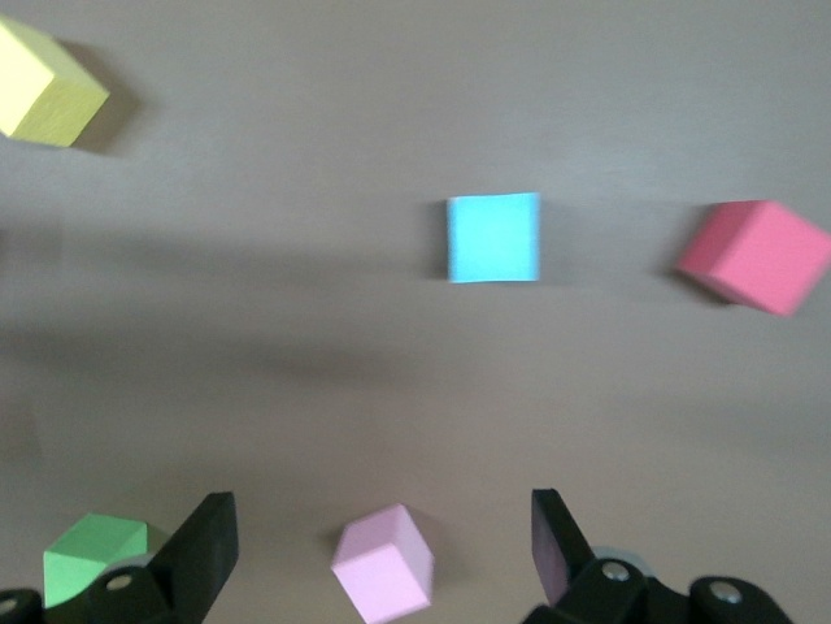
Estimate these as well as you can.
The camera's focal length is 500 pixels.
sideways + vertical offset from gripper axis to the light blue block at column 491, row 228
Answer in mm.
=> The sideways and vertical offset from the gripper's axis to the light blue block at column 491, row 228 is 63 mm right and 97 mm up.
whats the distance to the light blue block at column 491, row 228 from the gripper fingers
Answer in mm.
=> The gap is 226 mm.
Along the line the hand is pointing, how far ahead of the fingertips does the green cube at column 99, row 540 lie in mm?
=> That'd be 270 mm.
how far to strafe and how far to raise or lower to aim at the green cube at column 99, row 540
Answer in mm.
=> Move 275 mm left and 176 mm down to align with the green cube at column 99, row 540.
